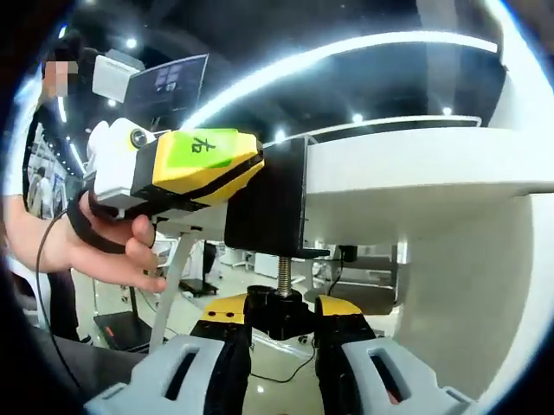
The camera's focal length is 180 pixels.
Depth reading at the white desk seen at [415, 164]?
Approx. 2 in.
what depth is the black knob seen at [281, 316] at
Approx. 3 in.
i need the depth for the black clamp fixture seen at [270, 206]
Approx. 3 in.
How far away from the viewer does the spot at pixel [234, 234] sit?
Approx. 4 in.
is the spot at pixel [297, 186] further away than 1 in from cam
Yep.
